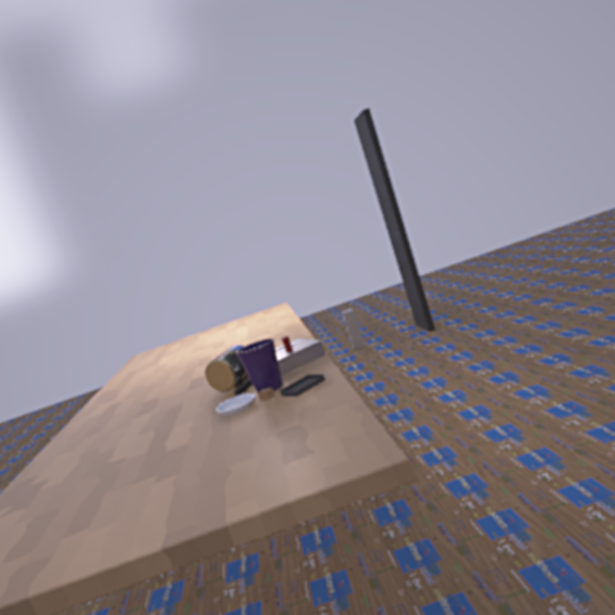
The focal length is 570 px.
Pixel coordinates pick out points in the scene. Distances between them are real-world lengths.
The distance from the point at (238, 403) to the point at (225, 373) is 13.5 centimetres.
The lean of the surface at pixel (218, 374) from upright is 0 deg.
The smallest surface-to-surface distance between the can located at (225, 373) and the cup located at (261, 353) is 7.4 centimetres.
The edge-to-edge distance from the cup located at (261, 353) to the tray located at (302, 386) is 3.8 centimetres.
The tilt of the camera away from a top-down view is 82 deg.
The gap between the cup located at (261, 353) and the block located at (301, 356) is 4.4 centimetres.
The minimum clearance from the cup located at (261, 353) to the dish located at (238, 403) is 1.9 centimetres.
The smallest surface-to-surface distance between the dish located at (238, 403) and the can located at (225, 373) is 10.2 centimetres.
